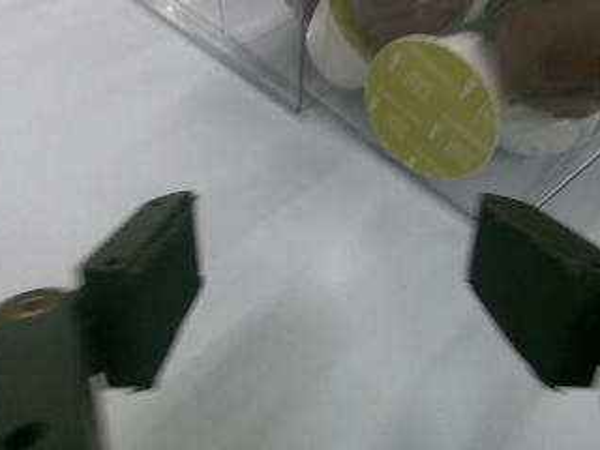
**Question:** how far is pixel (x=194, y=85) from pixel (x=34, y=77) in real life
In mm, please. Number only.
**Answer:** 77

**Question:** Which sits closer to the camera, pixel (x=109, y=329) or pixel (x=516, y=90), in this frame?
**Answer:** pixel (x=109, y=329)

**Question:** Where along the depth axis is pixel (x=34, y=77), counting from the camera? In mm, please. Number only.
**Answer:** 197

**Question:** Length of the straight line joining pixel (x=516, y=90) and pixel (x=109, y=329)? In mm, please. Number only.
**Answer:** 130

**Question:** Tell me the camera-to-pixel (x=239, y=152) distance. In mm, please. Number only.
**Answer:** 175

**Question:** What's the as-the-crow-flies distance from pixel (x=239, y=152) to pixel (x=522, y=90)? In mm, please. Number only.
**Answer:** 108

